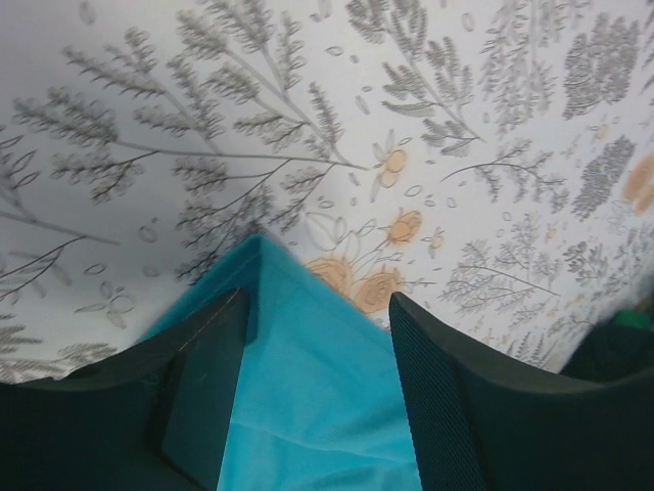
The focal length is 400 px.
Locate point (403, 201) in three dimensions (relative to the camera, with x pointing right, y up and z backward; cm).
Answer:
(4.0, 2.3, -19.2)

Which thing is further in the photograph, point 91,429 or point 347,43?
point 347,43

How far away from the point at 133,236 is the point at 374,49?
109 mm

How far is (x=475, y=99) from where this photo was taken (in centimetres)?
18.3

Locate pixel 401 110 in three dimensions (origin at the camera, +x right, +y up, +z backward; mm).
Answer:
(34, 57, -166)

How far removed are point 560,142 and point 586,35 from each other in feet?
0.187

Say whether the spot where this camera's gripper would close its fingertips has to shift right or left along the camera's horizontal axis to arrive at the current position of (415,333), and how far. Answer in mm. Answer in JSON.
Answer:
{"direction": "right", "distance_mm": 27}

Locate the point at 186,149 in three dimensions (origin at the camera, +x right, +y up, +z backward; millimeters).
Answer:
(-43, 33, -131)

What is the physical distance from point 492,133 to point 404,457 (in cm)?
24.1

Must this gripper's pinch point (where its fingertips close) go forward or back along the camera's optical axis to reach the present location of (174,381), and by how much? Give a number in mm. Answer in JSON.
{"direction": "back", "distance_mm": 72}

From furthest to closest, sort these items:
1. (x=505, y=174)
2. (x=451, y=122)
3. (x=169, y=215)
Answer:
(x=505, y=174)
(x=451, y=122)
(x=169, y=215)

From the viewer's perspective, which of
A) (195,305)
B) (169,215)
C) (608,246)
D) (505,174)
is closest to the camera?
(169,215)

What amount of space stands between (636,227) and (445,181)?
269 mm

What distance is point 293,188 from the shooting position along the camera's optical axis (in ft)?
0.521

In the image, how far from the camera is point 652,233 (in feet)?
1.258

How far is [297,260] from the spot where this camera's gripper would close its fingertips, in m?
0.033

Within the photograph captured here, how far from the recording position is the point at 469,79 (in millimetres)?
175

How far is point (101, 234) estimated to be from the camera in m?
0.131

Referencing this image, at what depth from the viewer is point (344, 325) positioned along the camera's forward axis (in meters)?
0.211

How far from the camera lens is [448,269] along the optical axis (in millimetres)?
239

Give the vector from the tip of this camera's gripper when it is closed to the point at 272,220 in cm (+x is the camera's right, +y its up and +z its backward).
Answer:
(-1.7, 3.0, -1.2)

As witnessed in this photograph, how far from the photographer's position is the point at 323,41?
13.5cm

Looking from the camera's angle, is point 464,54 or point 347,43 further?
point 464,54

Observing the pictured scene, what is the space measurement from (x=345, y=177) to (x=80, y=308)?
0.112m

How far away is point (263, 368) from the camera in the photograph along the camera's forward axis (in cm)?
19.5

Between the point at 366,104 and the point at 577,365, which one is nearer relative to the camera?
the point at 366,104

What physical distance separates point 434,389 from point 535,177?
19.8cm
